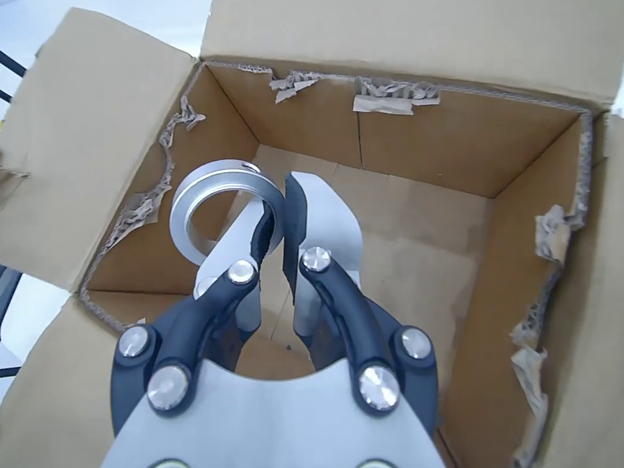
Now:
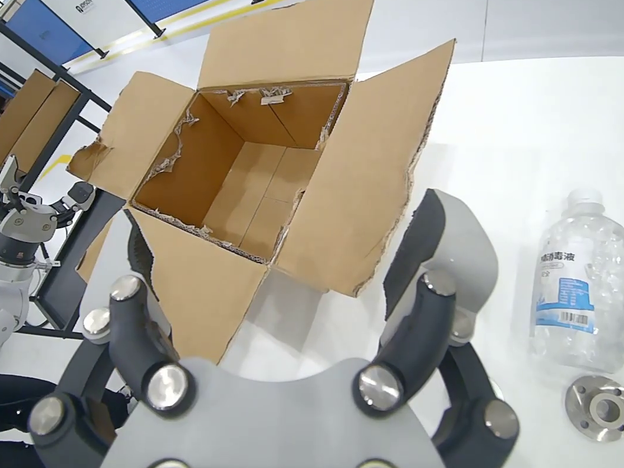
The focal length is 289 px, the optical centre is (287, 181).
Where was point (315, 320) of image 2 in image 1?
hidden
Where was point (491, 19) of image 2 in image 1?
out of view
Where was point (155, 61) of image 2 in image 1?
out of view
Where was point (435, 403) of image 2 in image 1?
out of view
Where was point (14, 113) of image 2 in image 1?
out of view
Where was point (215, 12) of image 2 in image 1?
out of view
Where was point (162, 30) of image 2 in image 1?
out of view
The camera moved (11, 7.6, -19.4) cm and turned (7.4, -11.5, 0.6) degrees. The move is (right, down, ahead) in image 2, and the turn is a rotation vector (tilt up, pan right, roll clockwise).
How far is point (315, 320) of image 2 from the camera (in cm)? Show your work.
In image 1: hidden, so can't triangulate
Estimated depth: about 39.3 cm
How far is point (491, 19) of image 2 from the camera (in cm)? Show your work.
In image 1: out of view, so can't triangulate
Estimated depth: about 121.2 cm
